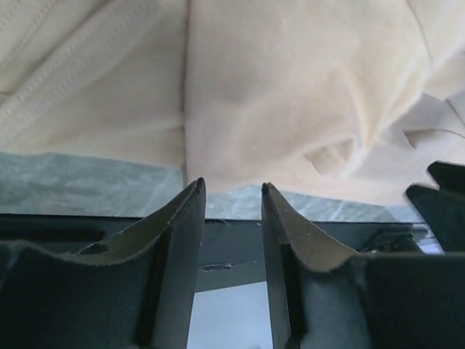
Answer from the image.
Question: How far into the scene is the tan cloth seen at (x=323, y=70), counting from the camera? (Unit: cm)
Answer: 20.5cm

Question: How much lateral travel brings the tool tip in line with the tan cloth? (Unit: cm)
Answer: right: 5.3cm

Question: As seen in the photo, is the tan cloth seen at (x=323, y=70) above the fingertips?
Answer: yes

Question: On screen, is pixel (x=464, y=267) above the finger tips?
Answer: no

